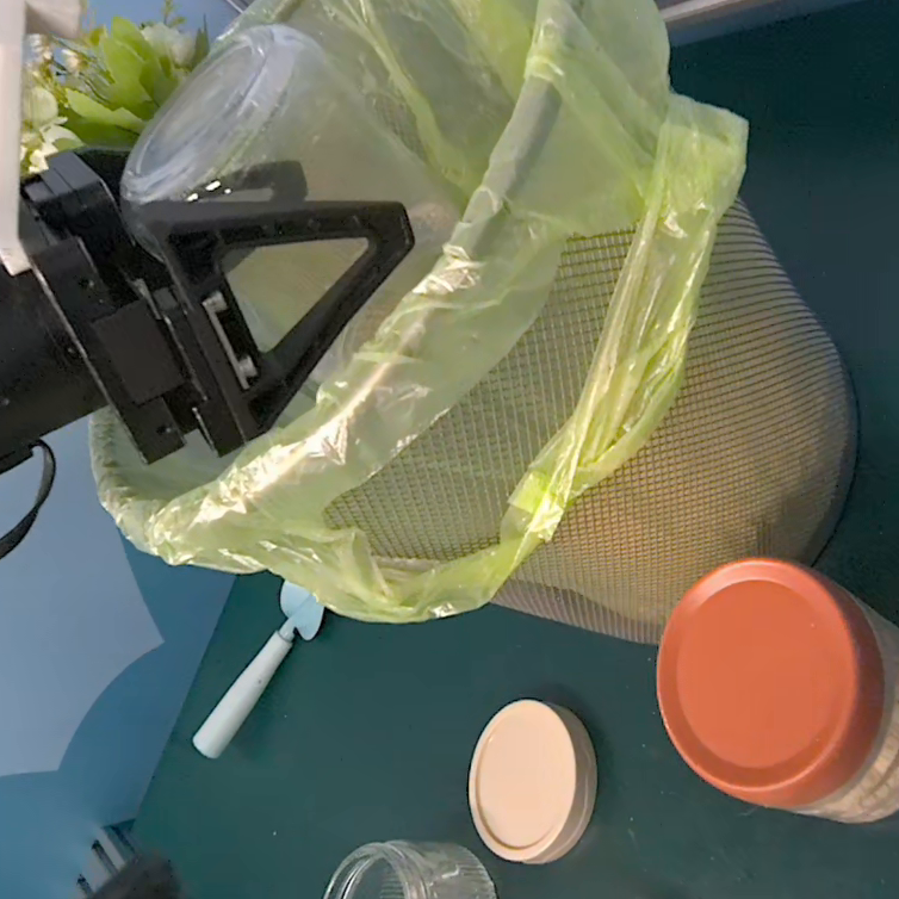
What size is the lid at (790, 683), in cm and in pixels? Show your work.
Physical size: about 8.1 cm
Opposite edges: (657, 683), (880, 683)
Apparent size = 880 - 657 = 223 px
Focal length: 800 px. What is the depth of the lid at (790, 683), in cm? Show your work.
Distance = focal length * physical size / apparent size = 800 * 8.1 / 223 = 29.1 cm
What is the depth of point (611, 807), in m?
0.434
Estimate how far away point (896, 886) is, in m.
0.338
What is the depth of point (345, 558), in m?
0.247
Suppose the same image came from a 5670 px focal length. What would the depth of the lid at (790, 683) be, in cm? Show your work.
Distance = focal length * physical size / apparent size = 5670 * 8.1 / 223 = 206.0 cm
